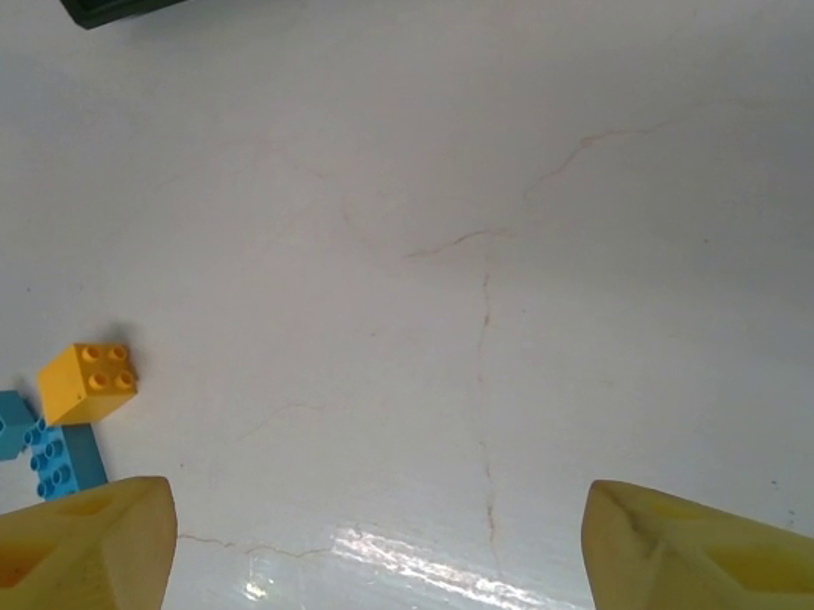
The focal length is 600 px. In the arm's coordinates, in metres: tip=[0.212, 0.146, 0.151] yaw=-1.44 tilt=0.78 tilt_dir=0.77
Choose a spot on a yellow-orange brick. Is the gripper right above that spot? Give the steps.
Yellow-orange brick: pixel (88, 379)
Going straight down, the gripper lands at: (576, 434)
Offset right in the picture ≈ -0.243 m
Offset up in the picture ≈ 0.017 m
Picture right, in the arm's axes = (cos(yaw), sin(yaw)) = (cos(-1.44), sin(-1.44)) = (0.130, -0.991)
Picture up, in the arm's axes = (-sin(yaw), cos(yaw)) = (0.991, 0.130)
Move = offset right × picture right + offset up × picture up = -0.243 × (0.130, -0.991) + 0.017 × (0.991, 0.130) = (-0.015, 0.243) m
Target = tip + move = (0.212, 0.146) + (-0.015, 0.243) = (0.197, 0.389) m
Length of the move = √((-0.015)² + 0.243²) = 0.243 m
Lined up (within 0.02 m)? 0.243 ≥ 0.02, so no
